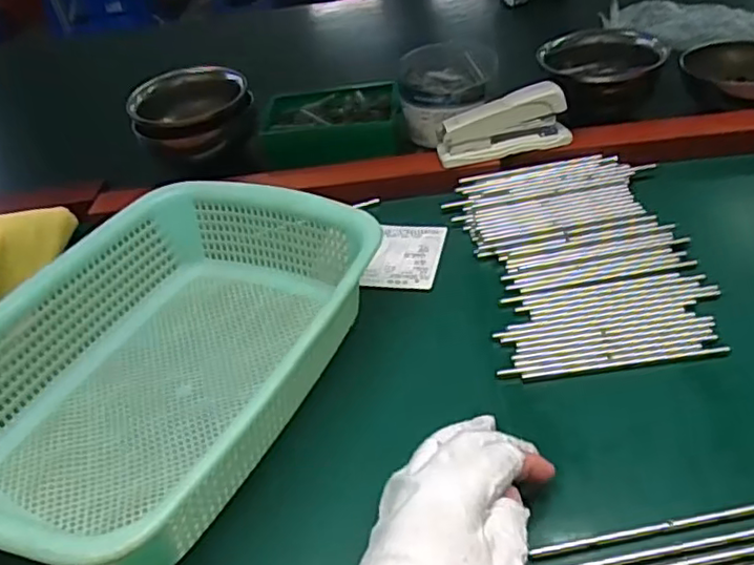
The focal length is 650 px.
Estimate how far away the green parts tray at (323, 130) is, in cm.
68.7
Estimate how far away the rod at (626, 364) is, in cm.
43.2
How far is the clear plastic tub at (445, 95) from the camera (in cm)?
65.9
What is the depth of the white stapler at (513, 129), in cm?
61.0
